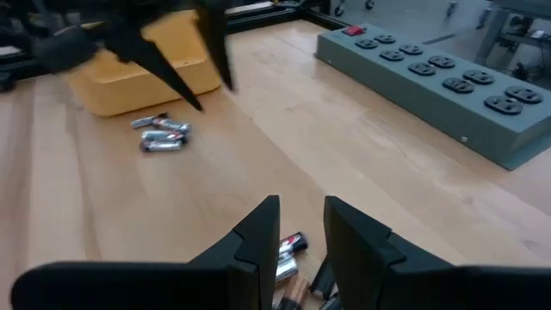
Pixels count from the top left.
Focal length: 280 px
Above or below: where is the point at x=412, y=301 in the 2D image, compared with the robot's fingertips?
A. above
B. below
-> B. below
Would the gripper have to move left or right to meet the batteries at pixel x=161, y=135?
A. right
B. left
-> B. left
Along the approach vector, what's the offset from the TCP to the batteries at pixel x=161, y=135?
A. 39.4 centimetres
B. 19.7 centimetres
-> B. 19.7 centimetres
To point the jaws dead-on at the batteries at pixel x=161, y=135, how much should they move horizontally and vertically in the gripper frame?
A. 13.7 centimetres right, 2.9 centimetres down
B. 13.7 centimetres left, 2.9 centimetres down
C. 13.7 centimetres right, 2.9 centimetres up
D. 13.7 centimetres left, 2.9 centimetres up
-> B. 13.7 centimetres left, 2.9 centimetres down
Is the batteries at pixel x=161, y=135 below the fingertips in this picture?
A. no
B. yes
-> A. no
